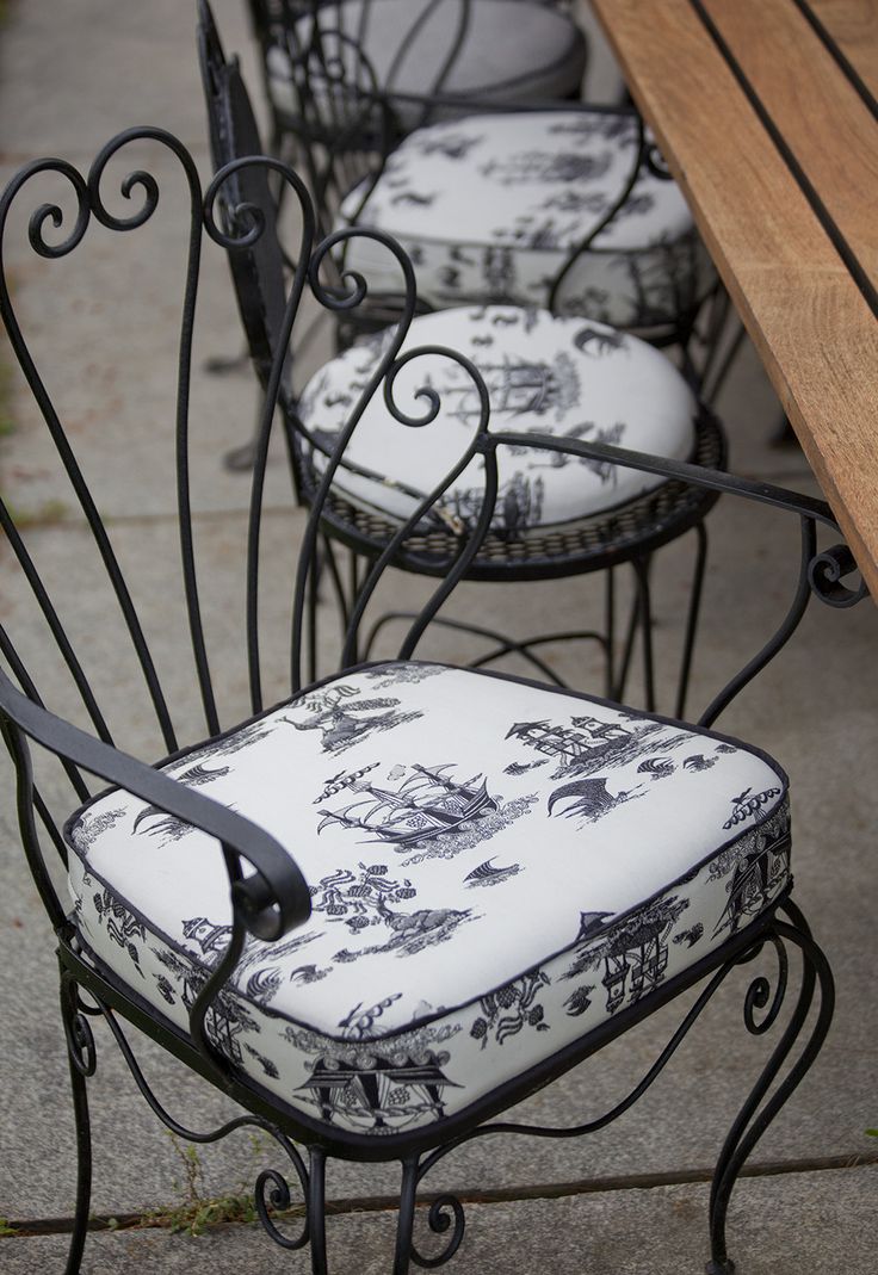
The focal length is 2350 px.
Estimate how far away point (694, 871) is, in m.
1.779
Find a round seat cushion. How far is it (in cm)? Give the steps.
Location: (520, 402)
Endpoints: (303, 421), (697, 406)
Size in pixels = sqrt((697 - 303)^2 + (421 - 406)^2) = 394 px
Physical size: about 39.4 cm
Depth = focal length * physical size / size in pixels = 2350 * 39.4 / 394 = 235.0 cm
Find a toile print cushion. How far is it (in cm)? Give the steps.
Location: (438, 883)
Endpoints: (86, 939), (785, 827)
Size in pixels = sqrt((785 - 86)^2 + (939 - 827)^2) = 708 px
Physical size: about 53.7 cm
Depth = focal length * physical size / size in pixels = 2350 * 53.7 / 708 = 178.2 cm
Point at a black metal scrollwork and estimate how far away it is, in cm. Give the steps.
Location: (765, 994)
Endpoints: (753, 1034), (783, 944)
Size in pixels = sqrt((783 - 753)^2 + (1034 - 944)^2) = 95 px
Physical size: about 7.8 cm
Depth = focal length * physical size / size in pixels = 2350 * 7.8 / 95 = 192.9 cm
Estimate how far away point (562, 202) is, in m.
2.770
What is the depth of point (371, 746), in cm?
191.4
